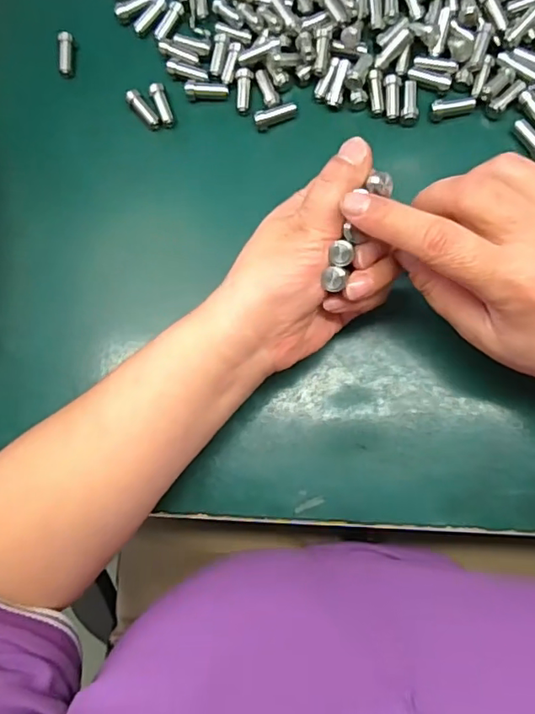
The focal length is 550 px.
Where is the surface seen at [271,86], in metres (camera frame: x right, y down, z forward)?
(0.003, -0.169, 0.337)

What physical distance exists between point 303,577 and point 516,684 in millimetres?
99

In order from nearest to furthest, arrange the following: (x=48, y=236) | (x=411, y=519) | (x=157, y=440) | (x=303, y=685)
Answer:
(x=303, y=685)
(x=157, y=440)
(x=411, y=519)
(x=48, y=236)

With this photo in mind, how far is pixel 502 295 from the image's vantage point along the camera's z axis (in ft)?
0.72

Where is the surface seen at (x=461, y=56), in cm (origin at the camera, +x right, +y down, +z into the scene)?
(11.5, -17.8, 31.8)

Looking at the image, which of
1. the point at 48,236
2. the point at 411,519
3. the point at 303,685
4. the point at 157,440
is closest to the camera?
the point at 303,685

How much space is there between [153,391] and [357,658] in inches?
5.71

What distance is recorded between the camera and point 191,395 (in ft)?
0.85

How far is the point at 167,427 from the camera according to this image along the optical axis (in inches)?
10.25

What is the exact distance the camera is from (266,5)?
13.40 inches

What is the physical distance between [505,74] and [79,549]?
1.163 feet

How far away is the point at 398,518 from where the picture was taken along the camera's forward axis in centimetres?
30.2

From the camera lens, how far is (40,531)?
260mm

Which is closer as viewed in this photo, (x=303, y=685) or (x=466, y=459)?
(x=303, y=685)

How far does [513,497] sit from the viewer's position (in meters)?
0.30

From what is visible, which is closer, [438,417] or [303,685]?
[303,685]

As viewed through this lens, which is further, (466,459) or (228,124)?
(228,124)

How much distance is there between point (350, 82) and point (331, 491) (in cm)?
24.1

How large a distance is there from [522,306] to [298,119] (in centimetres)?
19.6

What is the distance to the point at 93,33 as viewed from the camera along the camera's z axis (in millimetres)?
359

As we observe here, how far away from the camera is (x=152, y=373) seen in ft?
0.86

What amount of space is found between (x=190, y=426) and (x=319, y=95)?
0.22 m

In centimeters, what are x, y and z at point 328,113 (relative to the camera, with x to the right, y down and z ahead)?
(3.8, -15.3, 34.0)
